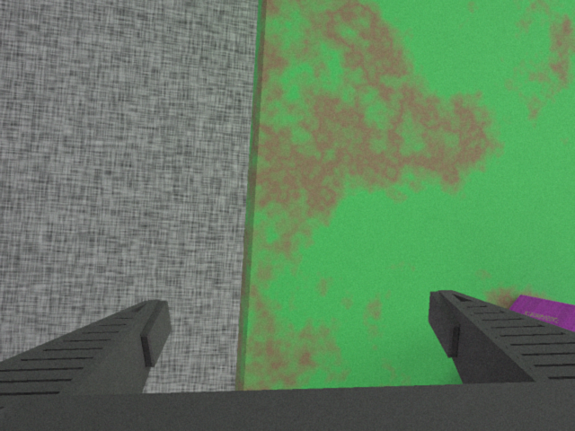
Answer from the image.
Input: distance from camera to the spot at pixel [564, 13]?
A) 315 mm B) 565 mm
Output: A)
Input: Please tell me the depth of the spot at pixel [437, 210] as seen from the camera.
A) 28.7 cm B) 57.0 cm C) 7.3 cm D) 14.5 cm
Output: A)
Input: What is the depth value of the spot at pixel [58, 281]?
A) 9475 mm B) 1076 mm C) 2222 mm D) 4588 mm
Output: B)
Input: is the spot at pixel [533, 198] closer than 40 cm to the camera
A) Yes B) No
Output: A)
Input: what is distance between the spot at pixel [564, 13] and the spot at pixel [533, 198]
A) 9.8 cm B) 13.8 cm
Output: B)
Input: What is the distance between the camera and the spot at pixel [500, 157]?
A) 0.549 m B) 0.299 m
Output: B)
